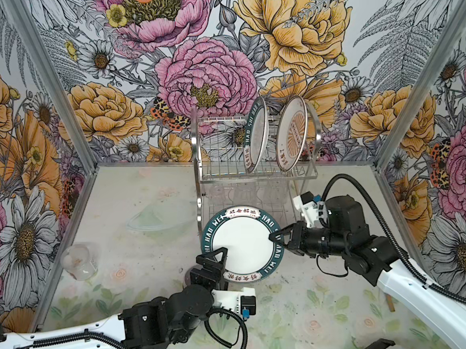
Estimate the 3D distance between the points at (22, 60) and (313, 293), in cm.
107.6
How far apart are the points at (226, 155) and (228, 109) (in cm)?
22.3
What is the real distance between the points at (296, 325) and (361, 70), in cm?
81.9
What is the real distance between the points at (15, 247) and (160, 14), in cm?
76.1
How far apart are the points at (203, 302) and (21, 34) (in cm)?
89.0
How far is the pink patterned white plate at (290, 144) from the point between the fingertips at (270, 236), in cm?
27.4
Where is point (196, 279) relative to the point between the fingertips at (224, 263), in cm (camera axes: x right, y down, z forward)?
-6.0, 1.5, -8.4
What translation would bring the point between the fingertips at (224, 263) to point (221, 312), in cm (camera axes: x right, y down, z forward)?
-0.6, 7.2, -11.6
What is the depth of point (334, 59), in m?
0.966
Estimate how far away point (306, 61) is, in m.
0.968
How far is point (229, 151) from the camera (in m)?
1.246
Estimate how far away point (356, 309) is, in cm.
86.5
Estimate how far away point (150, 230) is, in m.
1.058
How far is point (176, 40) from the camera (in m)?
0.918
